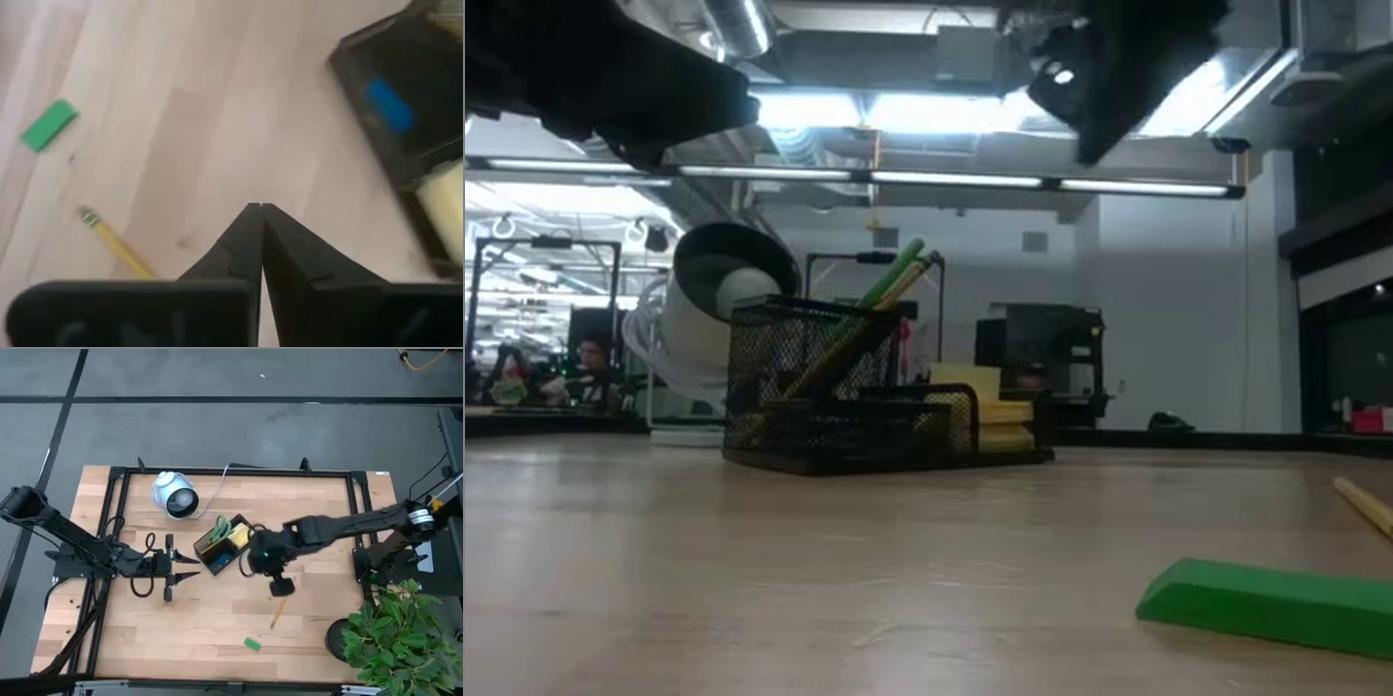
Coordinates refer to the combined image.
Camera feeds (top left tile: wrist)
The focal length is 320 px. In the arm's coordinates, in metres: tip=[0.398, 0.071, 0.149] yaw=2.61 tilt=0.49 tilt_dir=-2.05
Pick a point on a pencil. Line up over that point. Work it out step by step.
Pencil: pixel (118, 245)
Where the gripper would land: (250, 217)
Gap right in the image ~ -0.111 m
Gap up in the image ~ -0.024 m
Image right, in the arm's axes = (cos(yaw), sin(yaw)) = (cos(2.61), sin(2.61)) = (-0.862, 0.507)
Image up, in the arm's axes = (-sin(yaw), cos(yaw)) = (-0.507, -0.862)
Move = gap right * image right + gap up * image up = -0.111 * (-0.862, 0.507) + (-0.024) * (-0.507, -0.862) = (0.108, -0.036) m
New position = tip + move = (0.398, 0.071) + (0.108, -0.036) = (0.506, 0.035) m
Distance to move = sqrt(0.108**2 + (-0.036)**2) = 0.114 m
Lined up already (within 0.02 m)? 0.114 >= 0.02, so no
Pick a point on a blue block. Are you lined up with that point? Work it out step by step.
Blue block: pixel (389, 104)
Where the gripper would land: (250, 217)
Gap right in the image ~ 0.107 m
Gap up in the image ~ 0.087 m
Image right, in the arm's axes = (cos(yaw), sin(yaw)) = (cos(2.61), sin(2.61)) = (-0.862, 0.507)
Image up, in the arm's axes = (-sin(yaw), cos(yaw)) = (-0.507, -0.862)
Move = gap right * image right + gap up * image up = 0.107 * (-0.862, 0.507) + 0.087 * (-0.507, -0.862) = (-0.136, -0.021) m
New position = tip + move = (0.398, 0.071) + (-0.136, -0.021) = (0.262, 0.050) m
Distance to move = sqrt((-0.136)**2 + (-0.021)**2) = 0.138 m
Lined up (within 0.02 m)? 0.138 >= 0.02, so no
